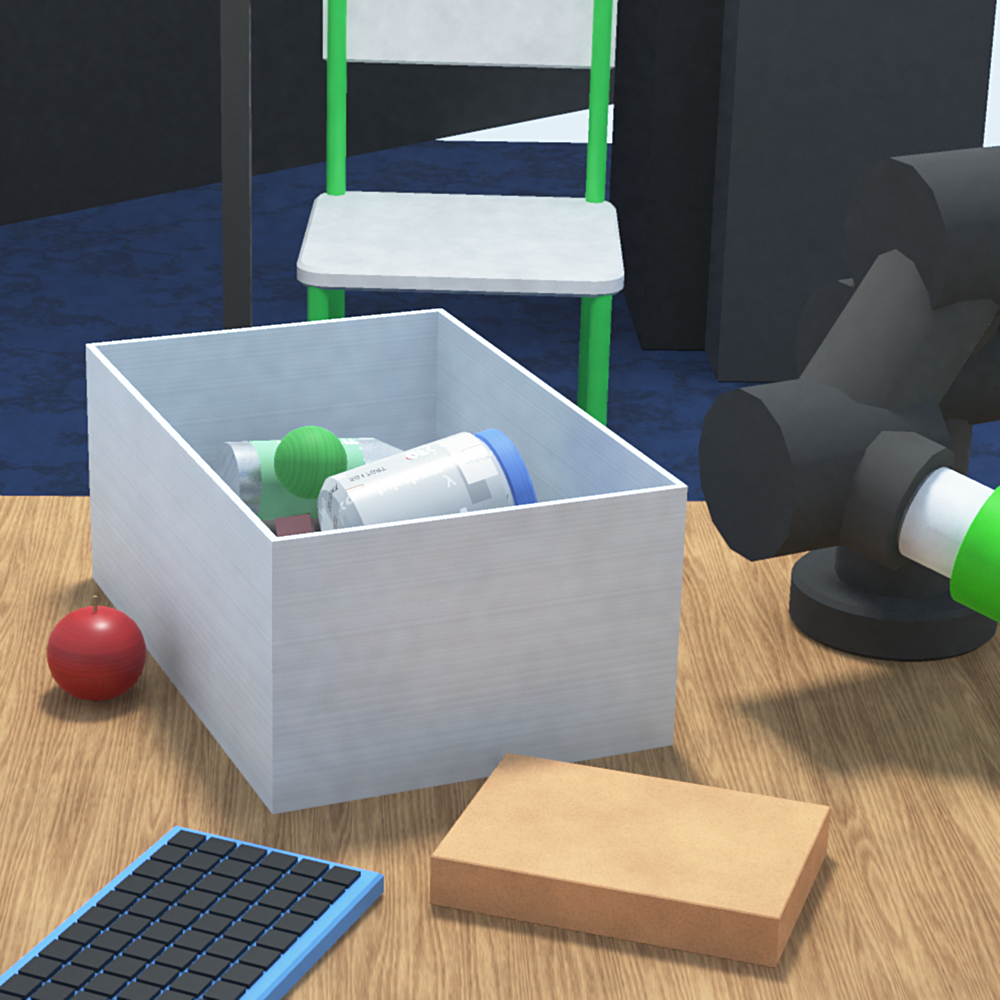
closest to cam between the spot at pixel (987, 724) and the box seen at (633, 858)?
box seen at (633, 858)

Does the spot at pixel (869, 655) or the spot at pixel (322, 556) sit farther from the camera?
spot at pixel (869, 655)

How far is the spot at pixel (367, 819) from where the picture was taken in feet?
5.2

